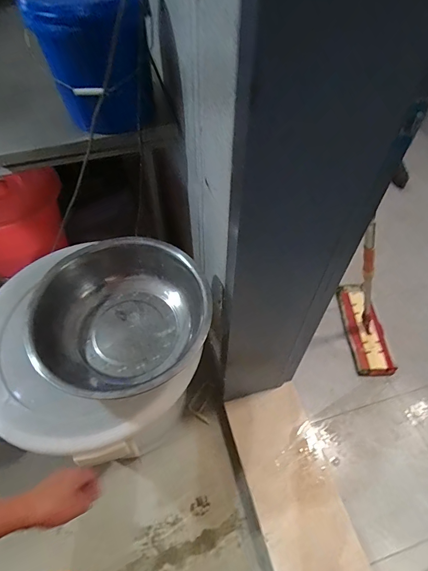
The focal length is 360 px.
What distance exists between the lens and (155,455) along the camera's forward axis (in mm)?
1160

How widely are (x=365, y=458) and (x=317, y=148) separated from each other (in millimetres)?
1075

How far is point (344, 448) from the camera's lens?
1.20 metres

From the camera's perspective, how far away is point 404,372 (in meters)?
1.33

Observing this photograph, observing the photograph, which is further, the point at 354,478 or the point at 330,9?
the point at 354,478

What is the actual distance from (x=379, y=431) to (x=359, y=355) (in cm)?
26.0

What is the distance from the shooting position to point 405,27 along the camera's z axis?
38.8 cm

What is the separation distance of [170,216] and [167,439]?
0.90m

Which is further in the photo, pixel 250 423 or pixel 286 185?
pixel 250 423

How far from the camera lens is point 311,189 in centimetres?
54.2

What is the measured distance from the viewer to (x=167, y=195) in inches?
58.82

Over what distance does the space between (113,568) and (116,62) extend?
1.24m

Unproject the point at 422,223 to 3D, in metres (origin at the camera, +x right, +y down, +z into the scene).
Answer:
(1.080, -0.324, 1.848)

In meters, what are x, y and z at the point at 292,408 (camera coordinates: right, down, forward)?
(0.260, 0.409, 1.211)

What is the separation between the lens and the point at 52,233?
130.9 centimetres

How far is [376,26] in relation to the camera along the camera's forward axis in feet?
1.26

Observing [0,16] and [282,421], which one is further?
[282,421]

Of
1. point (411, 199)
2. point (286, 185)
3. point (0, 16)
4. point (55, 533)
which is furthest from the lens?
point (411, 199)

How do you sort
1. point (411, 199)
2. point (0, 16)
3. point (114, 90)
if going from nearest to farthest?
point (114, 90)
point (0, 16)
point (411, 199)

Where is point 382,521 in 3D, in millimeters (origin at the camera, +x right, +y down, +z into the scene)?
(502, 701, 1086)

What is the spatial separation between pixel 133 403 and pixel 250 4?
698 mm

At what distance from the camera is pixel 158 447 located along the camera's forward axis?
1.17 meters

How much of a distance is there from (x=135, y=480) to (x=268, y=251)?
0.89 meters
